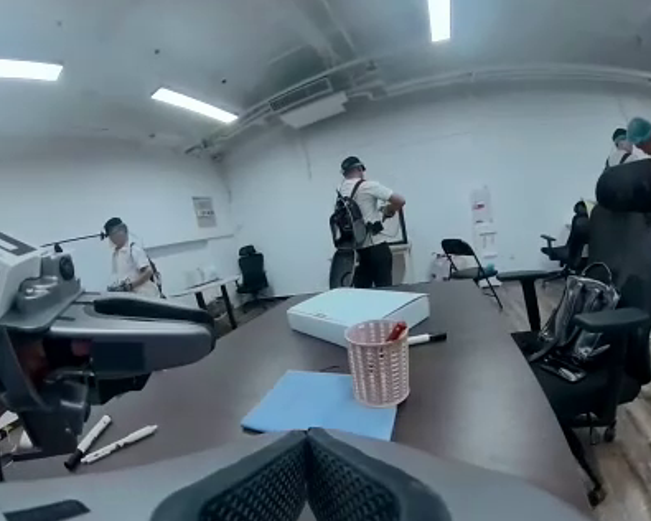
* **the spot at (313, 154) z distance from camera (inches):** 162.4
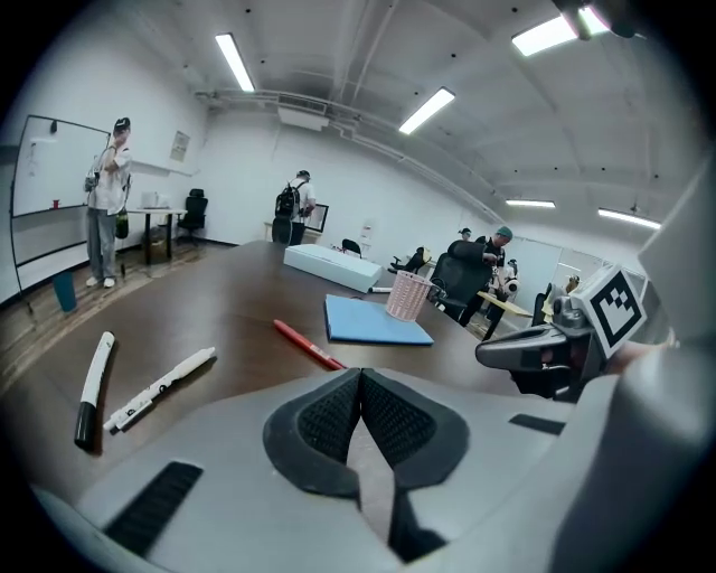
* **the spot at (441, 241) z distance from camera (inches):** 166.5
